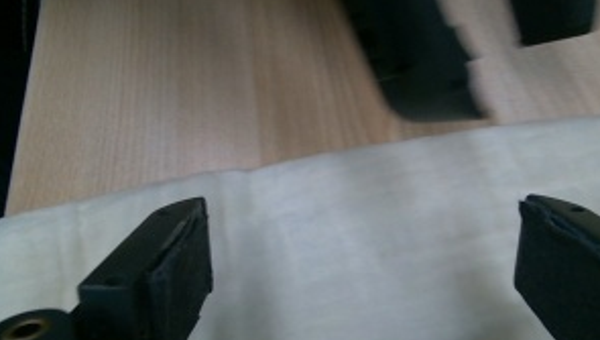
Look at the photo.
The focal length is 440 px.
closest to cam between the point at (550, 310) and the point at (259, 214)?
=> The point at (550, 310)
Depth of the point at (198, 39) from the viewer?
=> 17.0 centimetres
How far off is the point at (332, 218) from the point at (550, 310)?
=> 6.5 centimetres
Distance between the point at (389, 51) and the point at (259, 214) please
=> 6.0 centimetres
how much further is the point at (481, 165) than the point at (389, 51) from the cam
=> 2.4 centimetres
depth from camera for the point at (332, 218)
=> 13.1 centimetres
Estimate depth: the point at (165, 60).
=> 16.7 centimetres
